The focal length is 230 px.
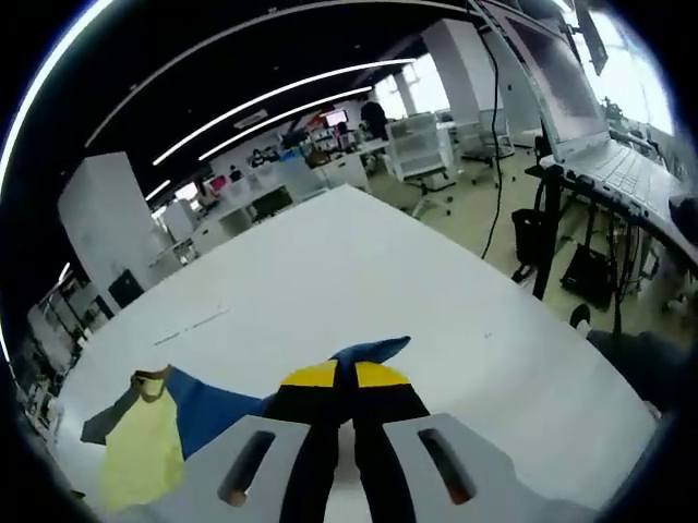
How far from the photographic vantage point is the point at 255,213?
10.329 ft

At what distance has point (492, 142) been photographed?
2.214 metres

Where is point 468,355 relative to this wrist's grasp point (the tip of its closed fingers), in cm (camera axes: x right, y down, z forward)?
(11.1, 4.0, 6.6)

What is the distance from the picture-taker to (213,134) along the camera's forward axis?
4.782 metres

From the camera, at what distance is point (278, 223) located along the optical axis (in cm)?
85.9

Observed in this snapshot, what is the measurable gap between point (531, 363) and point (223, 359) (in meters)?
0.424

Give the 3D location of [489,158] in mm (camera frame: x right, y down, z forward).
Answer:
(1838, -1318, 2333)

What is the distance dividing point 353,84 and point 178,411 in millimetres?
7115

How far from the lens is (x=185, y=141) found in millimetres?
3648

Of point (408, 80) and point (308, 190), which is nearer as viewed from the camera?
point (308, 190)

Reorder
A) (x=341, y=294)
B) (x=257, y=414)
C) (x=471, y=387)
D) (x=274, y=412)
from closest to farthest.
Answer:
(x=274, y=412)
(x=471, y=387)
(x=257, y=414)
(x=341, y=294)

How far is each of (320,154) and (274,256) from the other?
1.955 metres

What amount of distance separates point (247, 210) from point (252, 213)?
0.122 m

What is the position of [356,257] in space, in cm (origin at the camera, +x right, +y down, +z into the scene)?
(1.9, -0.6, 43.7)

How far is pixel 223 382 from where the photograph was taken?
274 mm

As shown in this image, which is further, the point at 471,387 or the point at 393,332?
the point at 393,332

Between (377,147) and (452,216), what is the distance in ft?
3.514

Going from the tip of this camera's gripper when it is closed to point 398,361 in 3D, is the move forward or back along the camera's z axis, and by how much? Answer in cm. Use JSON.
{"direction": "forward", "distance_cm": 9.7}

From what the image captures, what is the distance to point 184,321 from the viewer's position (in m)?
0.478

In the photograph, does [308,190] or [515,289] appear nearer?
[515,289]

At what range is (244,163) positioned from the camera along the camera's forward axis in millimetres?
5678

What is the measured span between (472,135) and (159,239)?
4.078 m

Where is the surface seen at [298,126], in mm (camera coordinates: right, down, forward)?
(-1343, -3789, 5632)

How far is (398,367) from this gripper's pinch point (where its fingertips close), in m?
0.114

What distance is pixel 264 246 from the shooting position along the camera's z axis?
695 millimetres

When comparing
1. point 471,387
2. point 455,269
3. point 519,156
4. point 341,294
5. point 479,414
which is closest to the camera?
point 479,414

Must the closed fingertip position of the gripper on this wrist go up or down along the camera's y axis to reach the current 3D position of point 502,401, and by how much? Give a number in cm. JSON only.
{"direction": "down", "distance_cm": 6.7}
